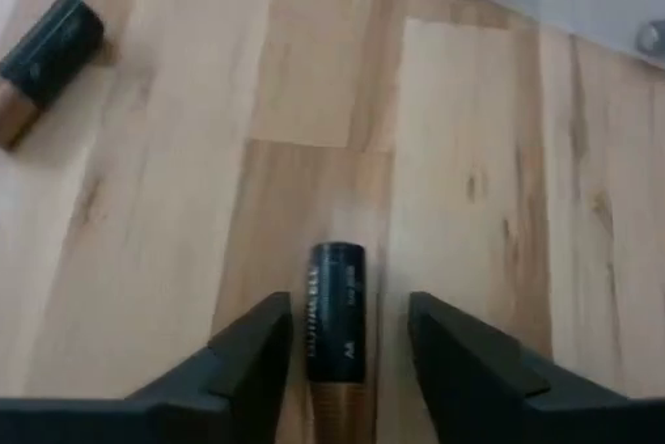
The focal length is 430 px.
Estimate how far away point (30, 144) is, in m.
0.104
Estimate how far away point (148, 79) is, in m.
0.109
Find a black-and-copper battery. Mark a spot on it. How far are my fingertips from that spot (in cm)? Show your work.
Where the fingertips would meet: at (355, 313), depth: about 11.0 cm
Black-and-copper battery: at (337, 259), depth: about 9.0 cm
Ahead = object depth - fingertip depth = 9.0 - 11.0 = -2.0 cm
Right of the fingertips: about -0.6 cm
Down from the fingertips: about -1.5 cm
Distance = sqrt(ahead^2 + right^2 + down^2) = sqrt((-2.0)^2 + (-0.6)^2 + (-1.5)^2) = 2.6 cm
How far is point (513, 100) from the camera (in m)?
0.111
